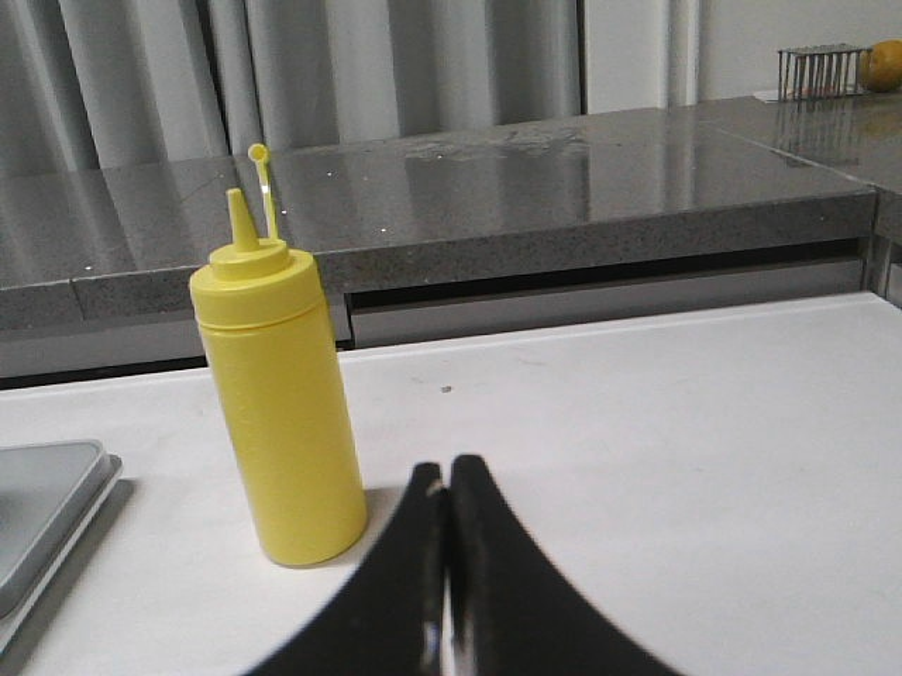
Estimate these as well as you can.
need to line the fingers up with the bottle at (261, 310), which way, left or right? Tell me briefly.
Left, judging by the image.
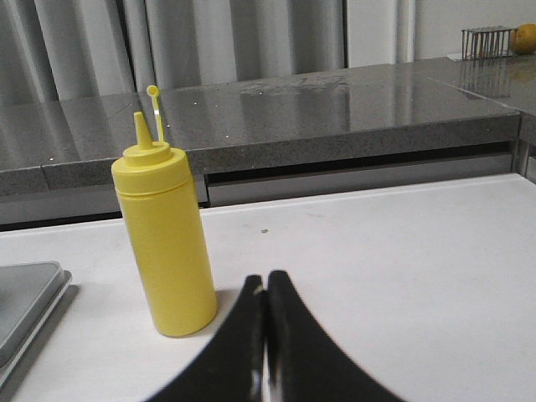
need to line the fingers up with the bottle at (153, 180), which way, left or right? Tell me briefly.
Left, judging by the image.
